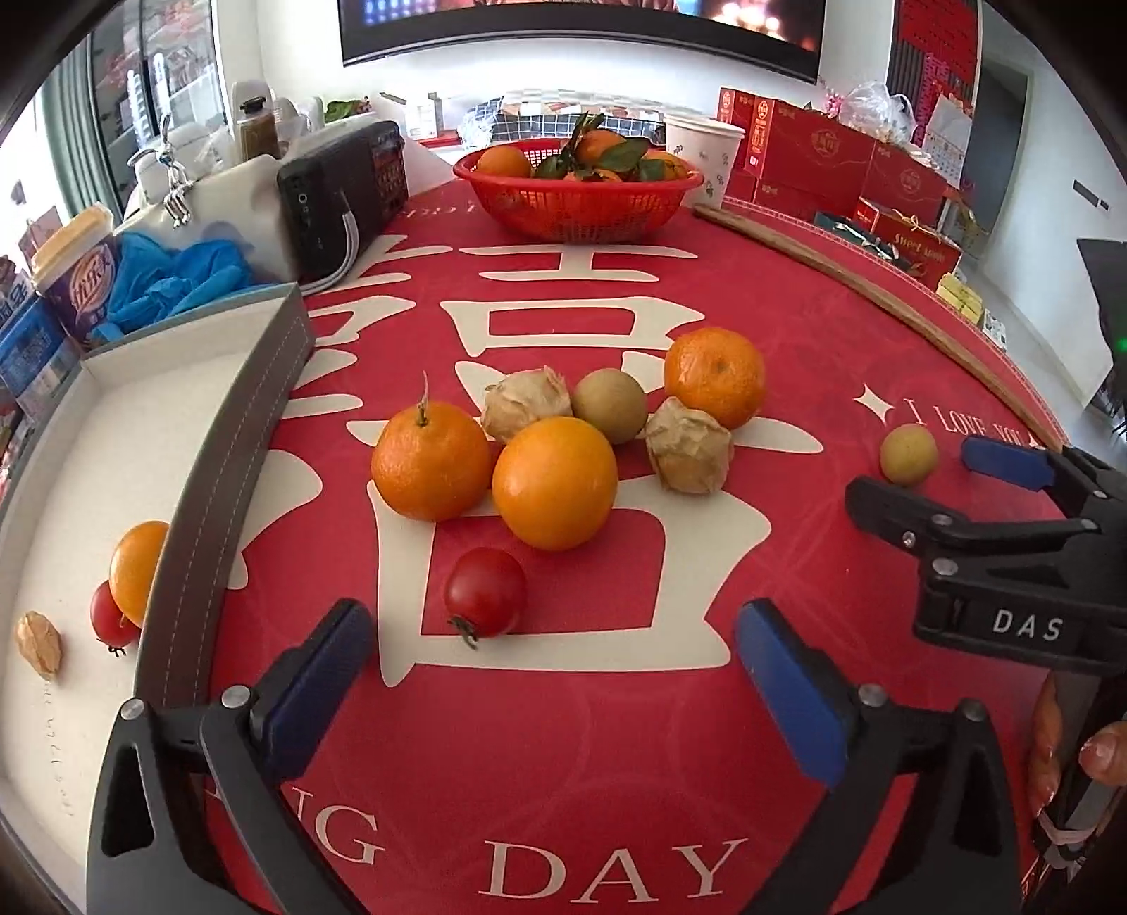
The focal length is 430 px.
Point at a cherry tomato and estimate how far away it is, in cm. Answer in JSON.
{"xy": [484, 592], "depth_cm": 9.9}
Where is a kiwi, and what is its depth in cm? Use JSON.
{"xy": [610, 407], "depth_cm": 13.1}
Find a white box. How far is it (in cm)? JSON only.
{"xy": [233, 451], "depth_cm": 12.1}
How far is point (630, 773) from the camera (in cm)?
8.9
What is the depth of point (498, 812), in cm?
8.3
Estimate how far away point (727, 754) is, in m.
0.090
